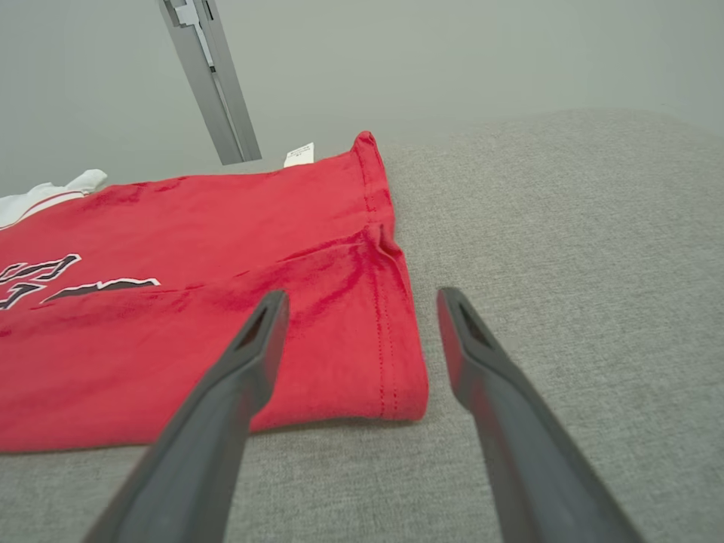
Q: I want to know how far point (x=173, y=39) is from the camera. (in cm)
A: 53.4 cm.
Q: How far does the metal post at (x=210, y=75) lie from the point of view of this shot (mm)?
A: 571 mm.
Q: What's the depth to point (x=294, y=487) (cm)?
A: 13.4 cm.
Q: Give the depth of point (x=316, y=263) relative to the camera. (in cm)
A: 20.0 cm.
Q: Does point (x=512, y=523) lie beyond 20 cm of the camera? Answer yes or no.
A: No.
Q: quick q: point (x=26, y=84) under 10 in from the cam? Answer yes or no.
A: No.
